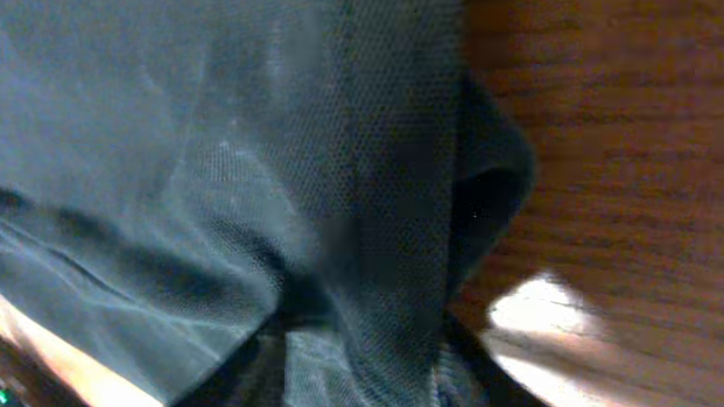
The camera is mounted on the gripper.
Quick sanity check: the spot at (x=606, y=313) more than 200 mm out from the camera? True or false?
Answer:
false
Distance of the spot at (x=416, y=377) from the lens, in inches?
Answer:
3.3 in
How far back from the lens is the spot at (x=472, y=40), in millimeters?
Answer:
65 mm
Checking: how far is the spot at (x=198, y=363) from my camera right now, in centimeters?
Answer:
17.1 cm
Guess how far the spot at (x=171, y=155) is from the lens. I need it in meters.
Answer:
0.117 m
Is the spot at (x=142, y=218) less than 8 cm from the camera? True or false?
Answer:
false
